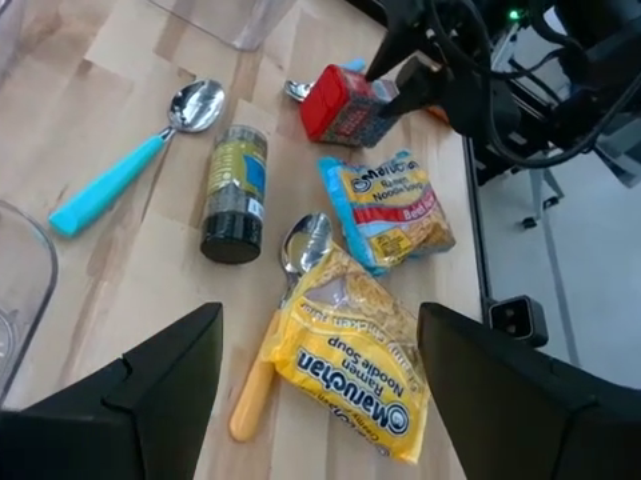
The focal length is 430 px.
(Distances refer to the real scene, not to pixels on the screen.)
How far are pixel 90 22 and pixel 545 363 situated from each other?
41.6 cm

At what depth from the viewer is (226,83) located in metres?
0.411

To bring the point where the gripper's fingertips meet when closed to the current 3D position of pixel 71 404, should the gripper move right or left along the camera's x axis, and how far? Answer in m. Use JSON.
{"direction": "left", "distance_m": 0.035}

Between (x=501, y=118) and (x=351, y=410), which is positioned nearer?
(x=351, y=410)

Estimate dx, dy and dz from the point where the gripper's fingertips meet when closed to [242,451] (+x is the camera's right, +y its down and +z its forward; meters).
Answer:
(-0.053, 0.120, 0.170)

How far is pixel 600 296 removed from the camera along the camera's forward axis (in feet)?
8.355

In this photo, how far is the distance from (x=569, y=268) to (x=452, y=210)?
7.562 ft

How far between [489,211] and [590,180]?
1.395 meters

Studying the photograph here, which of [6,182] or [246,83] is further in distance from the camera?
[246,83]

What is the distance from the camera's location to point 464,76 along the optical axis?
33.6 cm

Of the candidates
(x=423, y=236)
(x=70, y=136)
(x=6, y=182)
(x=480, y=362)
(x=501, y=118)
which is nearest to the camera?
(x=480, y=362)

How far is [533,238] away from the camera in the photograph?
2.407 m

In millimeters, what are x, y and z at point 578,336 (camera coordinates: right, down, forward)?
(1285, 485, 2252)

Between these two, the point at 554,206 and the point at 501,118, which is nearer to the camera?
the point at 501,118

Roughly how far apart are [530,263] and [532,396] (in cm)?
245.9

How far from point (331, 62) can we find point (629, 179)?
2252mm

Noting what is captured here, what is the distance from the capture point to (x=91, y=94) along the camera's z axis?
324 mm

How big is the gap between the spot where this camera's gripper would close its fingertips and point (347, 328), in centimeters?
22.2

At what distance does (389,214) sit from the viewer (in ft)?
1.332

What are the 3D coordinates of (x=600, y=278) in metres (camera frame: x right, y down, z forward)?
(1.624, 0.223, 2.640)

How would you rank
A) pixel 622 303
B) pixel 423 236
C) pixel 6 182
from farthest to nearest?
pixel 622 303, pixel 423 236, pixel 6 182

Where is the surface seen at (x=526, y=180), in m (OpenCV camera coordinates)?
(1.208, -0.349, 2.645)

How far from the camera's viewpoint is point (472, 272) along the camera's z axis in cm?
50.2

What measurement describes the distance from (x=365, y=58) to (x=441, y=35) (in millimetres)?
271

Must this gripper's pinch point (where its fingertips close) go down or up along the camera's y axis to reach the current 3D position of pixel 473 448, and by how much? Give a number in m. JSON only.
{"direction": "down", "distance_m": 0.020}

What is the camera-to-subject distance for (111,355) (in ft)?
0.847

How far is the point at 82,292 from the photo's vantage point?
0.263 metres
